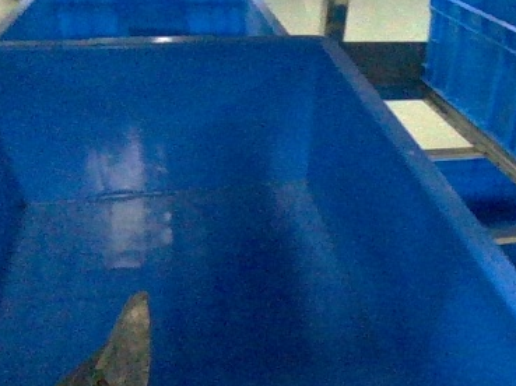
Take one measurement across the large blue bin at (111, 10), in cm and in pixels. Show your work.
Real size ≈ 33.2 cm
Edge pixels: (11, 12), (267, 8)
Apparent size = √((267 - 11)² + (12 - 8)²) = 256 px
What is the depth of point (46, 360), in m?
0.44
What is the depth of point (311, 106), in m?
0.61
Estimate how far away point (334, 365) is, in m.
0.46
